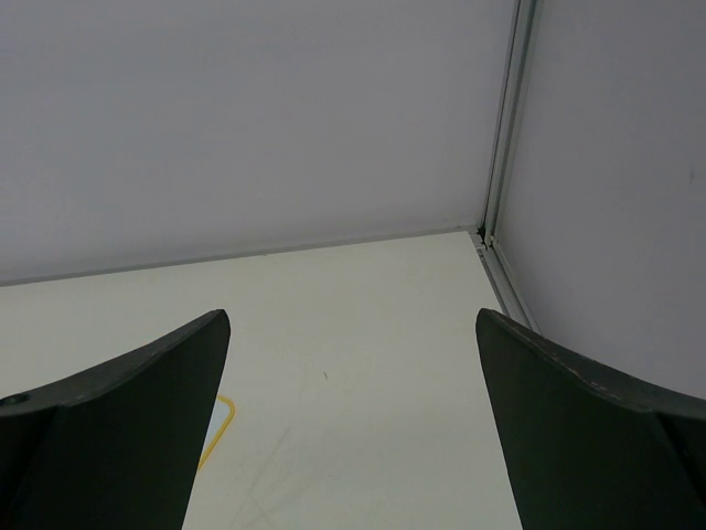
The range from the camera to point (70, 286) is 818 mm.
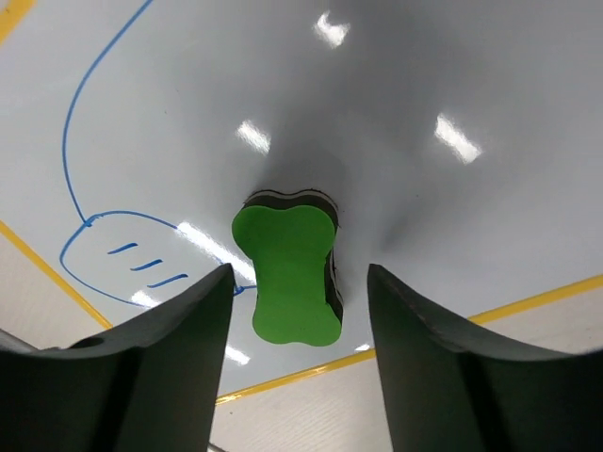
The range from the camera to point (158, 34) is 129 mm.
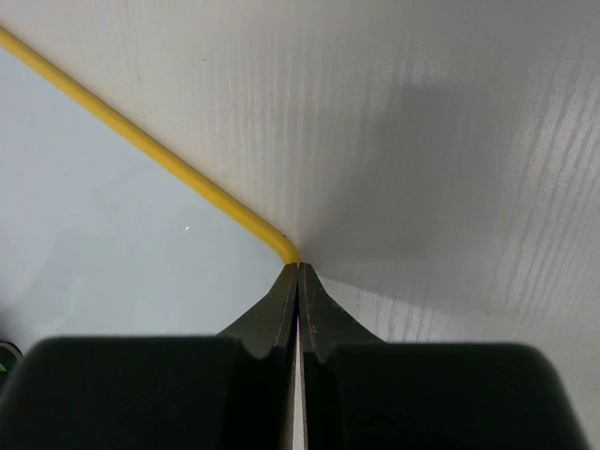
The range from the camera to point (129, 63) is 148 mm.
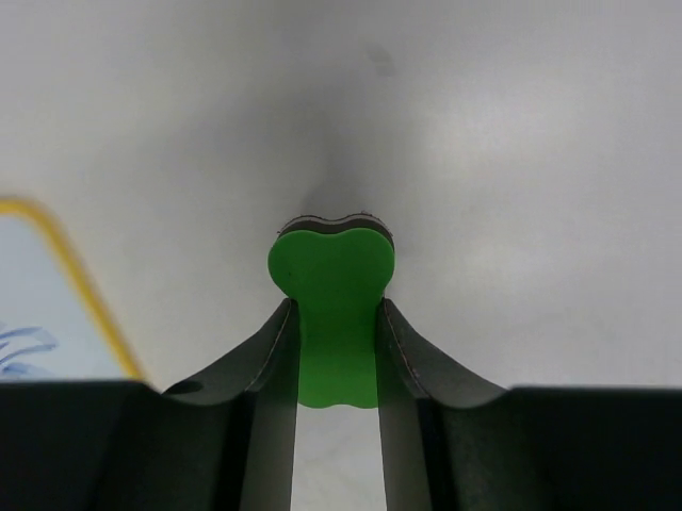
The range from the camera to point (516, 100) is 150 mm.
